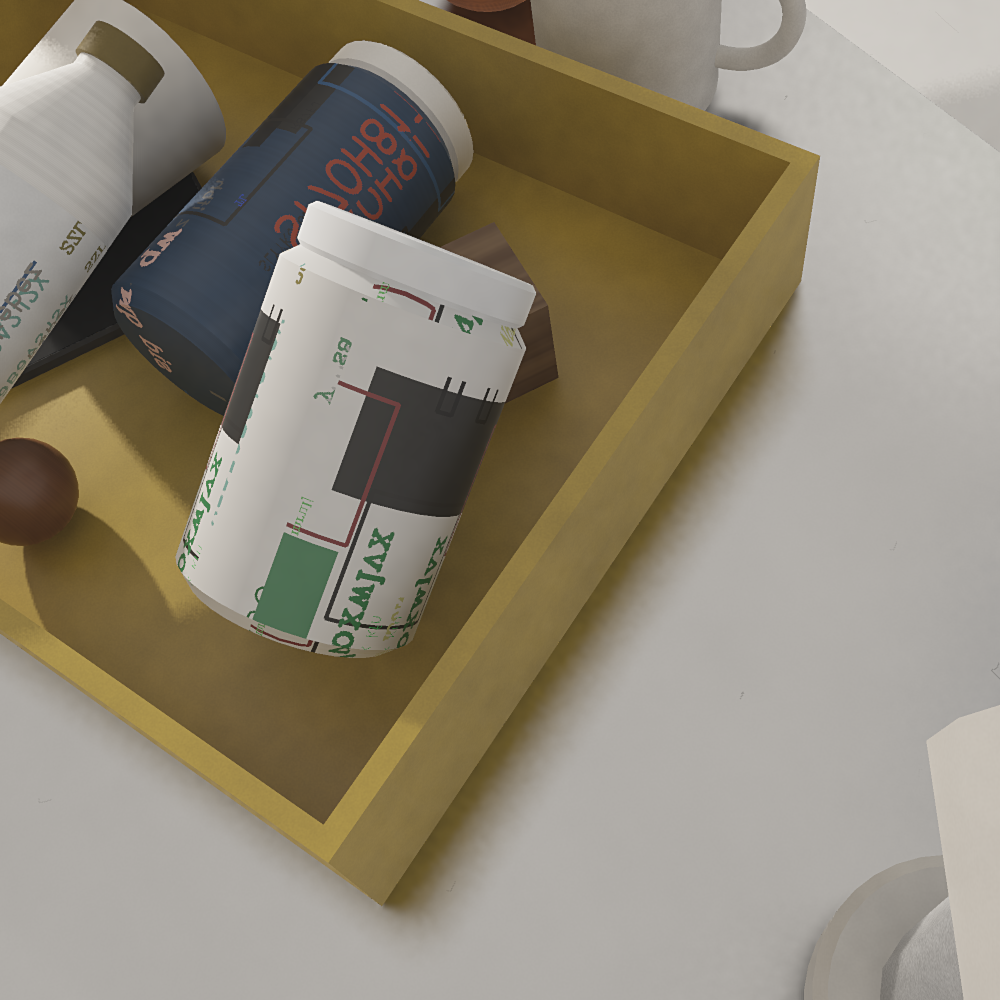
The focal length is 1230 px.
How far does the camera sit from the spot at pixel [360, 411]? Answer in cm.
37.2
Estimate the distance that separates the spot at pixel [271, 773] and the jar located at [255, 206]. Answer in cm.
21.0
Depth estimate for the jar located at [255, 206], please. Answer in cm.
46.5
